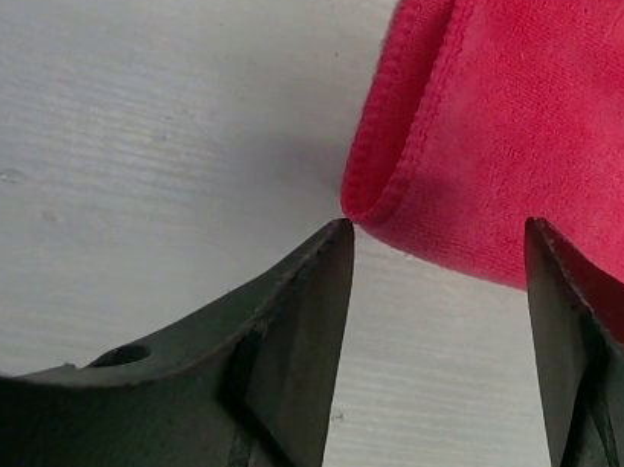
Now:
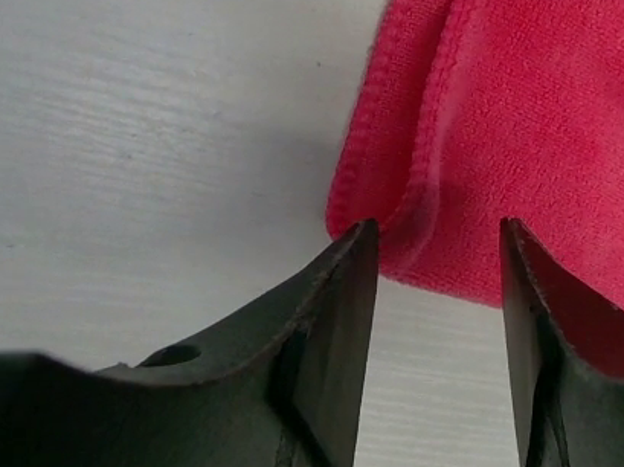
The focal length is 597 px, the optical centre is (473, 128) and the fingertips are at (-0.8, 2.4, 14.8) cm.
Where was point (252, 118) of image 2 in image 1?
[274, 103]
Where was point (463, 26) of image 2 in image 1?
[467, 19]
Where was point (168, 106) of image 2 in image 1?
[199, 90]
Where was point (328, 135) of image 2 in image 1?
[344, 119]
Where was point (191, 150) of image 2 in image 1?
[219, 131]
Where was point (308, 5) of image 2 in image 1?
[329, 0]
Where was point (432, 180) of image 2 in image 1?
[436, 161]
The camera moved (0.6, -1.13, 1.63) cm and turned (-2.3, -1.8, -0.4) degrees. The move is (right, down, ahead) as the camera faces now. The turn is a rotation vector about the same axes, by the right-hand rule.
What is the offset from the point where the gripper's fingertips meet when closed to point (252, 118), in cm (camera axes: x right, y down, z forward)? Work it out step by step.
In image 1: (274, 103)
Lens distortion: small
Without the rotation = (274, 103) rotated by (2.3, 1.8, 0.4) degrees = (294, 78)
Parallax in x = 294 - 252 = 42 px
Pixels from centre = 294 - 473 = -179 px
Depth = (focal length * move right - pixels from centre * move ahead) / parallax = (597 * 0.6 - (-179) * 1.63) / 42 = (358.2 - (-291.77)) / 42 = 649.97 / 42 = 15.5 cm
Right of the camera = (x - centre x) * depth / focal length = (252 - 473) * 15.5 / 597 = -5.7 cm
Down from the camera = (y - centre y) * depth / focal length = (118 - 128) * 15.5 / 597 = -0.3 cm
From the fingertips = (right, down, depth) - fingertips = (-5.7, -0.3, 15.5) - (-0.8, 2.4, 14.8) = (-4.9, -2.7, 0.7) cm
Between the fingers? no
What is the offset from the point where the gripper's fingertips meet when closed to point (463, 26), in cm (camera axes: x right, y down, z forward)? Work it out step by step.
In image 1: (467, 19)
Lens distortion: small
Without the rotation = (467, 19) rotated by (2.3, 1.8, 0.4) degrees = (487, -6)
Parallax in y = -6 - 26 = -32 px
Pixels from centre = -6 - 128 = -134 px
Depth = (focal length * move down - pixels from centre * move ahead) / parallax = (597 * (-1.13) - (-134) * 1.63) / (-32) = (-674.61 - (-218.42)) / (-32) = -456.19 / (-32) = 14.3 cm
Right of the camera = (x - centre x) * depth / focal length = (463 - 473) * 14.3 / 597 = -0.2 cm
Down from the camera = (y - centre y) * depth / focal length = (26 - 128) * 14.3 / 597 = -2.4 cm
From the fingertips = (right, down, depth) - fingertips = (-0.2, -2.4, 14.3) - (-0.8, 2.4, 14.8) = (0.6, -4.8, -0.5) cm
Between the fingers? no
